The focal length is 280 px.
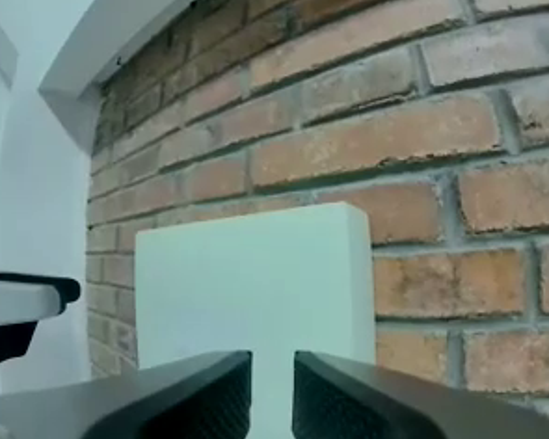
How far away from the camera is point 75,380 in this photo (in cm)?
49.1

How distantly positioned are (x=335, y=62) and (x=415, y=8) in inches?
3.60

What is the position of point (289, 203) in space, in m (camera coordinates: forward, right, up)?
(0.265, 0.014, 0.015)

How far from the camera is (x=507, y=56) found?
162mm

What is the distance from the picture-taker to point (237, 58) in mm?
327

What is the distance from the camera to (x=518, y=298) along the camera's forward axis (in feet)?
0.500

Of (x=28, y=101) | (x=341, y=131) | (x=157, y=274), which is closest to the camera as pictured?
(x=341, y=131)

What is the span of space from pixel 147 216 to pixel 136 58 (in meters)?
0.353

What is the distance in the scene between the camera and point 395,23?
0.214 meters

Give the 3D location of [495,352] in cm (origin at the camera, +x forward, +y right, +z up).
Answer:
(15.6, 15.4, -9.4)

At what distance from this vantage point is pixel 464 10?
179mm

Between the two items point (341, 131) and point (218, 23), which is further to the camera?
point (218, 23)

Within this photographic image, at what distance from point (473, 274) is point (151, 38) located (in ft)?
2.048

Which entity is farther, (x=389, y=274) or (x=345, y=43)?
(x=345, y=43)

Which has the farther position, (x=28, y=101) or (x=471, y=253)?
(x=28, y=101)

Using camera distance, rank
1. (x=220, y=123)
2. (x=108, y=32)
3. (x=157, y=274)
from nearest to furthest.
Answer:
(x=157, y=274) → (x=220, y=123) → (x=108, y=32)

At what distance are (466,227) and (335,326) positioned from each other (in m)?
0.116

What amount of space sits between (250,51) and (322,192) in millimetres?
209

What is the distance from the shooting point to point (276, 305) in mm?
192

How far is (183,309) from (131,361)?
269 millimetres

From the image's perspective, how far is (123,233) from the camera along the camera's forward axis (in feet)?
1.463

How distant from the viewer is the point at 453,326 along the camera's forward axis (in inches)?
6.94

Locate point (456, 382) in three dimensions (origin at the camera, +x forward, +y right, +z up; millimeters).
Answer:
(168, 133, -120)
